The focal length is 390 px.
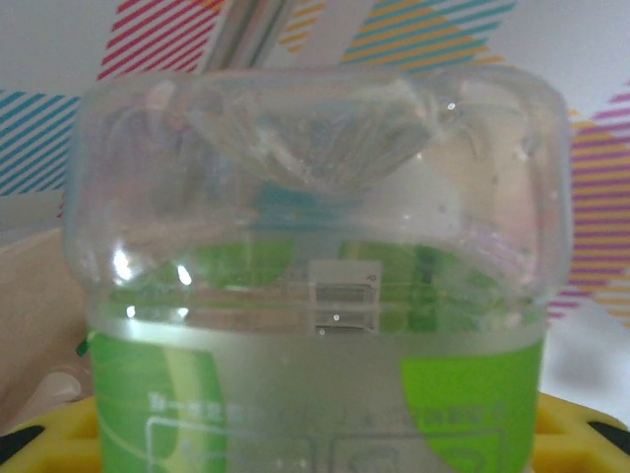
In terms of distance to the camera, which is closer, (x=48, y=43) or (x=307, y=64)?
(x=48, y=43)

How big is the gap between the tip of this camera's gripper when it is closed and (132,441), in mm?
45

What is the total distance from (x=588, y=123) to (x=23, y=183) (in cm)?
40.5

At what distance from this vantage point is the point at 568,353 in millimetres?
290

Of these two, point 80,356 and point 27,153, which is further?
point 80,356

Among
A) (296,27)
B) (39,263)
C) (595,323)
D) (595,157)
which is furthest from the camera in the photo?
(296,27)

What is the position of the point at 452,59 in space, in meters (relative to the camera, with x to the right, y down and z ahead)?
(0.105, -0.131, 0.283)

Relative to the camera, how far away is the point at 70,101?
27.2 cm

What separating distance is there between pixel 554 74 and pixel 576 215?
97mm

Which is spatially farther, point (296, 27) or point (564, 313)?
point (296, 27)

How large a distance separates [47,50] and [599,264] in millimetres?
390

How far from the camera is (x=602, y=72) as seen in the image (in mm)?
246

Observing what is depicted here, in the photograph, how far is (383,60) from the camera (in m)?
0.31

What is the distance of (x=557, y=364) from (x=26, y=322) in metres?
0.38

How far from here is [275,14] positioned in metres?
0.32

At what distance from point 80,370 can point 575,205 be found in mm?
389

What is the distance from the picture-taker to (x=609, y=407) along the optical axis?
0.934ft

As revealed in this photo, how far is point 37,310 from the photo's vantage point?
0.25 meters

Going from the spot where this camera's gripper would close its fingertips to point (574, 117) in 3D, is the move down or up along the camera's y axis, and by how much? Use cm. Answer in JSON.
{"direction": "up", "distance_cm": 11.6}

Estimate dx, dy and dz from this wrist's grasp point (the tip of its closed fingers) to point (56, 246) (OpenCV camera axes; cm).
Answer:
(-15.2, -3.0, 13.7)

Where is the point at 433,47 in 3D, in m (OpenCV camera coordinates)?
(0.093, -0.142, 0.287)

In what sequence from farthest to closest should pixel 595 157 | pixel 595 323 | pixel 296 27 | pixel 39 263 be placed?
pixel 296 27 > pixel 595 323 > pixel 595 157 > pixel 39 263

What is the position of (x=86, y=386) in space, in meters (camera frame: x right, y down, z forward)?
(-0.174, 0.116, 0.299)

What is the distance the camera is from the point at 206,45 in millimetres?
327

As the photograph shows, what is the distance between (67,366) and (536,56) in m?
0.41

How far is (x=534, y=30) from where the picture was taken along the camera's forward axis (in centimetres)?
25.7

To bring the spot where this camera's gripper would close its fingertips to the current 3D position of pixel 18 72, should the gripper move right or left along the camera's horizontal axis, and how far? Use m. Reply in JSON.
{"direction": "left", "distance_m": 0.177}
